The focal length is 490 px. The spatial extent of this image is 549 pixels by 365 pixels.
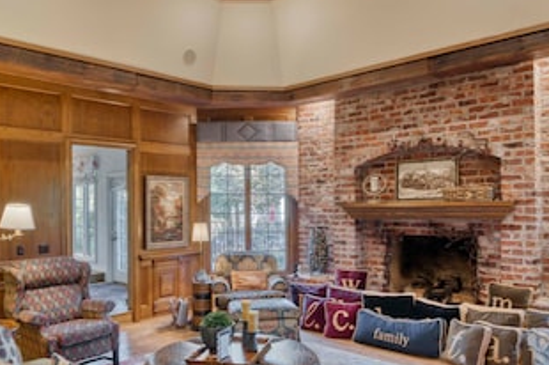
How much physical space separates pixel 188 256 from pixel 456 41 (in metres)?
4.44

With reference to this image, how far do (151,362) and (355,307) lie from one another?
288 centimetres

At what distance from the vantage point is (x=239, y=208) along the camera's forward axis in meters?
7.44

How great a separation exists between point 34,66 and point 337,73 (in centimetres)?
353

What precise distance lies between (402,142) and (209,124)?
2.80 metres

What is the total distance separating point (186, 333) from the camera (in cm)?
590

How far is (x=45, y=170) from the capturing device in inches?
223

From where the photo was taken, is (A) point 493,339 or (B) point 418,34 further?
(B) point 418,34

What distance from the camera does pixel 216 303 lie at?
19.1ft

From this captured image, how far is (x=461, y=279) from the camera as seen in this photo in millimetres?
6197

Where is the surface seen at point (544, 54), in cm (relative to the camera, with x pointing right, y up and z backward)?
(269, 127, -504)

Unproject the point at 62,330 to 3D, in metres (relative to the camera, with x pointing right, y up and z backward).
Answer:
(-1.92, -1.34, -4.36)

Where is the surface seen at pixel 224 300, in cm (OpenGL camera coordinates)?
(-60, -139, -571)

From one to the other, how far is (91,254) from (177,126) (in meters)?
4.29

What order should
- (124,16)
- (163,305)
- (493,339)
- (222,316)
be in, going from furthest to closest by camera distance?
(163,305) > (124,16) > (493,339) > (222,316)

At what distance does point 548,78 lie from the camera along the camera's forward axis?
16.9 ft

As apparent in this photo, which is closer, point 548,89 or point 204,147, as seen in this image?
point 548,89

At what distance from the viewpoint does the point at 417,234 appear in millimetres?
6338

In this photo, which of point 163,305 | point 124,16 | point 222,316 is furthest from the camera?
point 163,305

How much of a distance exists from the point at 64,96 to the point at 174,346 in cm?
358

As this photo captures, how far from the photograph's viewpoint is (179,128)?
7134 millimetres

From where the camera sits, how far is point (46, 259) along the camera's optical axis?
4.97 metres

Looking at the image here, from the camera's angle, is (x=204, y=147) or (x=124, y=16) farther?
(x=204, y=147)
